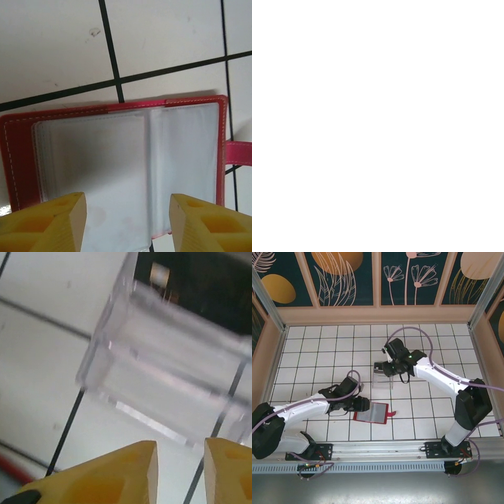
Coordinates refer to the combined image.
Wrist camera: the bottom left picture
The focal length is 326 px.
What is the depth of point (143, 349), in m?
0.23
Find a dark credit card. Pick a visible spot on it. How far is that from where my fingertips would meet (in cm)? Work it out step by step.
Where the fingertips would meet: pixel (180, 457), depth ≈ 9.3 cm
Dark credit card: pixel (231, 293), depth ≈ 17.2 cm
Forward = object depth − fingertip depth = 17.2 − 9.3 = 7.9 cm
Right of the fingertips ≈ 2.9 cm
Down from the fingertips ≈ -5.7 cm
Distance = √(forward² + right² + down²) = √(7.9² + 2.9² + (-5.7)²) = 10.2 cm
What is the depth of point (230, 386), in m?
0.22
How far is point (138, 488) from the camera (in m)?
0.06
